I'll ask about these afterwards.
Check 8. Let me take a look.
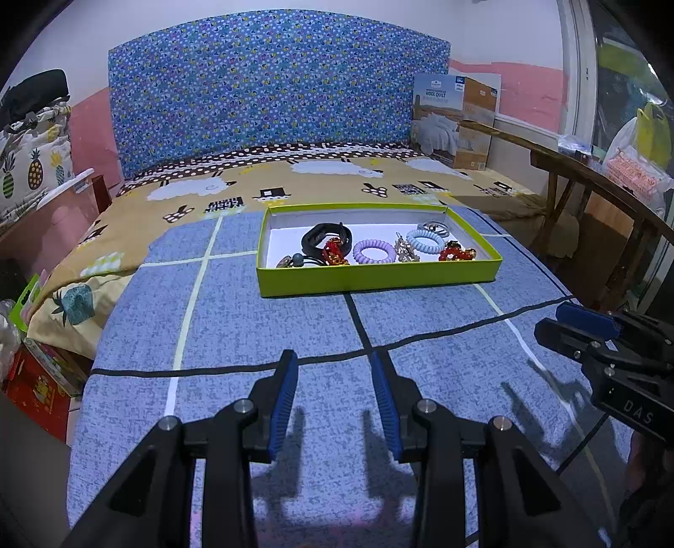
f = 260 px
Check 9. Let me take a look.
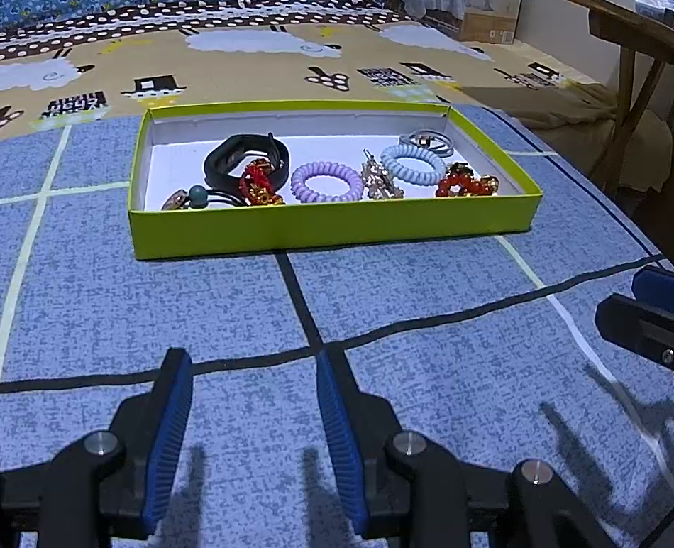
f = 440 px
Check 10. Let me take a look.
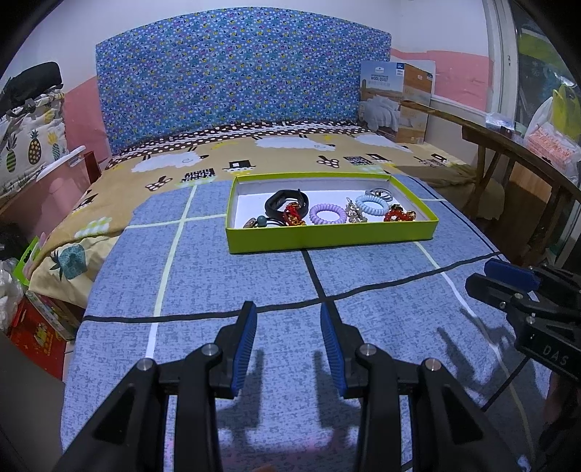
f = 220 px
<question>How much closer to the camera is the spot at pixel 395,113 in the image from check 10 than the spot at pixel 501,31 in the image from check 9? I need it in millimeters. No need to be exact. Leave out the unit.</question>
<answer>215</answer>
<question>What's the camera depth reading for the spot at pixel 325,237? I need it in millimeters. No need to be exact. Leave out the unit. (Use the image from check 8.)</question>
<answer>334</answer>
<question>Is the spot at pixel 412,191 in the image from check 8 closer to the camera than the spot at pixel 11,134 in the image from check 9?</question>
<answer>No</answer>
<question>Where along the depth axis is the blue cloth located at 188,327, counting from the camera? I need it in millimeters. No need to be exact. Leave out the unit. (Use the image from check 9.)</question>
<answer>202</answer>
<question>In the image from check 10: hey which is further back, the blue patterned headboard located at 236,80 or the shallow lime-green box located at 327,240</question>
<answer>blue patterned headboard</answer>
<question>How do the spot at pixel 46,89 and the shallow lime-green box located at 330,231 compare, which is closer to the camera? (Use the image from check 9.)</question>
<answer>shallow lime-green box located at 330,231</answer>
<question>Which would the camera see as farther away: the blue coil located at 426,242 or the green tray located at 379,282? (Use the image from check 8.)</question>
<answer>blue coil</answer>
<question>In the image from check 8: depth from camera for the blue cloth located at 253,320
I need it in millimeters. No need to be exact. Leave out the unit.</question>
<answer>224</answer>
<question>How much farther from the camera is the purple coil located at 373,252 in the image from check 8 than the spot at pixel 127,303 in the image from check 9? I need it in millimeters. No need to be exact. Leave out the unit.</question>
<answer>105</answer>
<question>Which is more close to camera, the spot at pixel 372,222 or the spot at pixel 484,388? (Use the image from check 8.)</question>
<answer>spot at pixel 484,388</answer>
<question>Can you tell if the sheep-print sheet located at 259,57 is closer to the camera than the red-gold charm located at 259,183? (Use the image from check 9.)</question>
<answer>No</answer>
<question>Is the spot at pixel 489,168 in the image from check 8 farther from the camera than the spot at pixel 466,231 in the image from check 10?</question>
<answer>Yes</answer>
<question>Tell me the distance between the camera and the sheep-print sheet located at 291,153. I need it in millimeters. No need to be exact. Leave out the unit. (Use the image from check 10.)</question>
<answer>796</answer>
